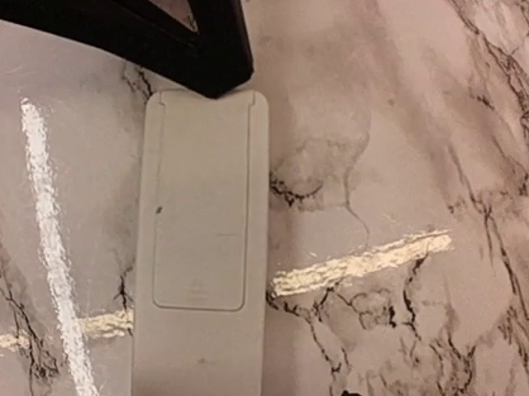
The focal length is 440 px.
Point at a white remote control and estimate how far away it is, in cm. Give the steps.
Position in the image: (199, 310)
Edges: (136, 298), (265, 302)
Apparent size = √((265 − 136)² + (302 − 298)²) = 129 px
Actual size ≈ 3.4 cm
Distance from the camera = focal length × actual size ÷ apparent size = 440 × 3.4 ÷ 129 = 11.6 cm
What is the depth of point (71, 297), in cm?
13.6
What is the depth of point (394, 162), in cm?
13.4
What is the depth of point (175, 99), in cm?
12.3
